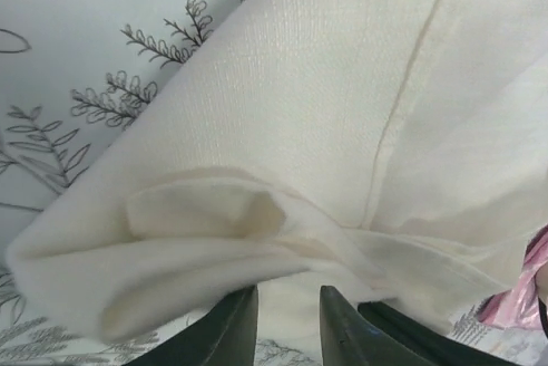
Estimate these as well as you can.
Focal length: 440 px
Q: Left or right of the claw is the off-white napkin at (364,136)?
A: Looks like right.
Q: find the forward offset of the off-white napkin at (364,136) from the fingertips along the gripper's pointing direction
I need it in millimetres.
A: Approx. 44 mm.
